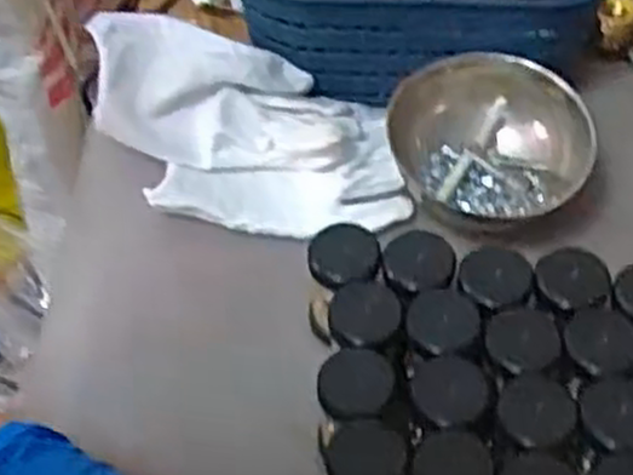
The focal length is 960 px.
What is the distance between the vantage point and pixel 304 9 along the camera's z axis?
543 mm

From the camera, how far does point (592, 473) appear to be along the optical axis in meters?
0.39

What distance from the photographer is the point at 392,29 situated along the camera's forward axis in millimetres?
547

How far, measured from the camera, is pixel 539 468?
39.6 cm

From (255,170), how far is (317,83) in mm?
64

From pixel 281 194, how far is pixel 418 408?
0.19m

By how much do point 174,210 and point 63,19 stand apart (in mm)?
337

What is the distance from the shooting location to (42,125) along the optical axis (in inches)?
33.45

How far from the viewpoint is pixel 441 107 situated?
21.21 inches

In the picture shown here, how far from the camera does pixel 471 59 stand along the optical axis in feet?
1.82

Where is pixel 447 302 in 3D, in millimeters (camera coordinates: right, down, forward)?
(61, 30, 447)

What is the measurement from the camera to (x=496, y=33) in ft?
1.78

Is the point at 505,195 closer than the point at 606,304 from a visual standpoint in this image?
No

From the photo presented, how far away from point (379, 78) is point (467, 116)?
0.06m

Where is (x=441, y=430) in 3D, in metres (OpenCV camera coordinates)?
(0.053, 0.082, 0.406)

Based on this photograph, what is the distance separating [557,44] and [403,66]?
0.09m

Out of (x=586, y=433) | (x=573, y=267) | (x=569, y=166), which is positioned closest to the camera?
(x=586, y=433)

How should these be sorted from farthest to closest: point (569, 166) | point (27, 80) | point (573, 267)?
point (27, 80), point (569, 166), point (573, 267)

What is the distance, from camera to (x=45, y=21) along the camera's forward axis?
31.25 inches

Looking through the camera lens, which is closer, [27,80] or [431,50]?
[431,50]

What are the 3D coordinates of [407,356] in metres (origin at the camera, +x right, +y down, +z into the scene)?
(0.040, 0.053, 0.428)

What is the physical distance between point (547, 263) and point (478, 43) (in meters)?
0.16

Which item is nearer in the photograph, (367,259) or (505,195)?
(367,259)
